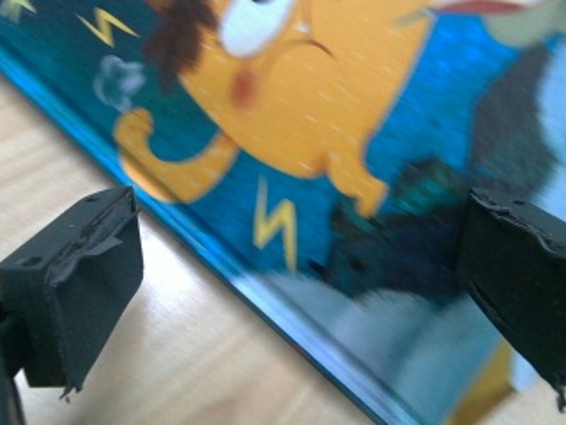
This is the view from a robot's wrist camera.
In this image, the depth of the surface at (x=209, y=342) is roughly 111 mm.
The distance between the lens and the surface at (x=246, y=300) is 116 mm.
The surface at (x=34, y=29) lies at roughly 123 mm from the camera.
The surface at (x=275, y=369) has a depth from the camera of 113 mm.
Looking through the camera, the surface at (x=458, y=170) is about 98 mm away.
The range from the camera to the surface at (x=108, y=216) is 78 mm.
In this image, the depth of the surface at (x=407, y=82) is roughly 99 mm.
